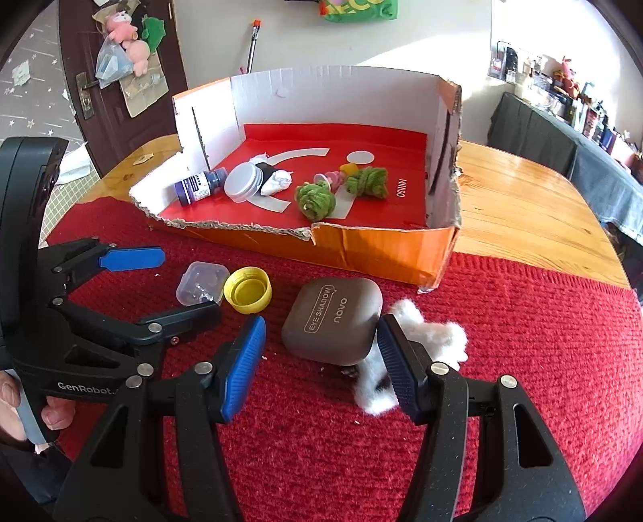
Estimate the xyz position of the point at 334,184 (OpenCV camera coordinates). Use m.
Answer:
(0.014, -0.066, 0.223)

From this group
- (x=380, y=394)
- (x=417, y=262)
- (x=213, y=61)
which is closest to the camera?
(x=380, y=394)

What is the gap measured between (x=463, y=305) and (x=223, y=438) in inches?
6.56

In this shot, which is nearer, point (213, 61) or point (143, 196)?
point (143, 196)

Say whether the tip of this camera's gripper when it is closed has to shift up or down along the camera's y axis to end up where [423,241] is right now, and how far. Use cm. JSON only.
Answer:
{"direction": "up", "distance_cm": 4.4}

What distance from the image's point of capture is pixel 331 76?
24.5 centimetres

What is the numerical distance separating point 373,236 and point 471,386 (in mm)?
80

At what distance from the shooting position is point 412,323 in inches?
4.78

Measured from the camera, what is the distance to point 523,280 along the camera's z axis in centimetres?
14.8

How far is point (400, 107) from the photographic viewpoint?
0.798ft

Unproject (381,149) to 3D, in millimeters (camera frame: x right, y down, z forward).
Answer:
(77, -132, 281)

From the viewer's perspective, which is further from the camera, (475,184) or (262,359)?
(475,184)

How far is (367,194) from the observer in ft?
0.71

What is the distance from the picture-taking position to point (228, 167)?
11.32 inches

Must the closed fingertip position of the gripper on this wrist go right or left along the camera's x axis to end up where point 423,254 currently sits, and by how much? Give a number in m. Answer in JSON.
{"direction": "right", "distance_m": 0.055}

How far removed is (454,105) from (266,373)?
0.20 m

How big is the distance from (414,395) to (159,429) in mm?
80

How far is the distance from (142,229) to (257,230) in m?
0.19

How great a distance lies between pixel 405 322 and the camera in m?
0.12

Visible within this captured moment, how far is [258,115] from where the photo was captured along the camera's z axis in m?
0.31

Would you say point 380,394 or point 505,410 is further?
point 380,394

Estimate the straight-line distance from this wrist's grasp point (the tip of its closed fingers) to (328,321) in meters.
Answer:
0.02

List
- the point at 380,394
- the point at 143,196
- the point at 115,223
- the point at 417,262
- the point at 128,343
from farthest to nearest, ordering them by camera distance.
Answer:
the point at 115,223 → the point at 143,196 → the point at 417,262 → the point at 380,394 → the point at 128,343

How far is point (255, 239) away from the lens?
0.15 meters

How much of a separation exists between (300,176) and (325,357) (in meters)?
0.20

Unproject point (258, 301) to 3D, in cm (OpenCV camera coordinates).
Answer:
(-3.7, 2.7, 14.4)

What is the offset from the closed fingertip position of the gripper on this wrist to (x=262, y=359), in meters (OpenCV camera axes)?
(-0.034, 0.023, 0.002)
